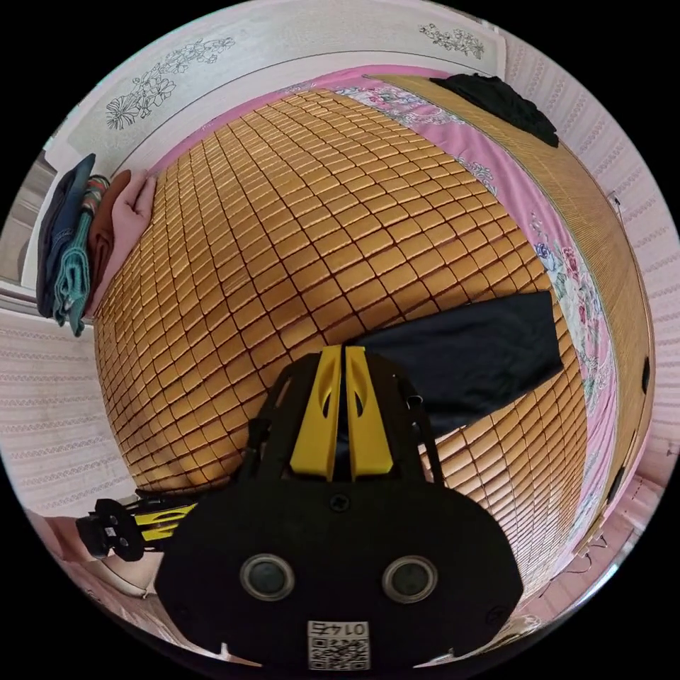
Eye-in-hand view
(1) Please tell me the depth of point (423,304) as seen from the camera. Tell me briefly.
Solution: Maybe 0.187 m.
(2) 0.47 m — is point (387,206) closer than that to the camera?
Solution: Yes
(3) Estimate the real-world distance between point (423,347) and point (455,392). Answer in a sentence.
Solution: I'd say 0.058 m.
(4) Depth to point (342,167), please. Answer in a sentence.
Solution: Point (342,167) sits about 0.203 m away.
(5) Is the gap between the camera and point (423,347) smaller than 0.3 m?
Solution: Yes
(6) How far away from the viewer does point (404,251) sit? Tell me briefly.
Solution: 0.191 m from the camera.
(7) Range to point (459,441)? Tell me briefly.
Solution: Around 0.177 m.
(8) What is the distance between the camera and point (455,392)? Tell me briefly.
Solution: Close to 0.180 m.
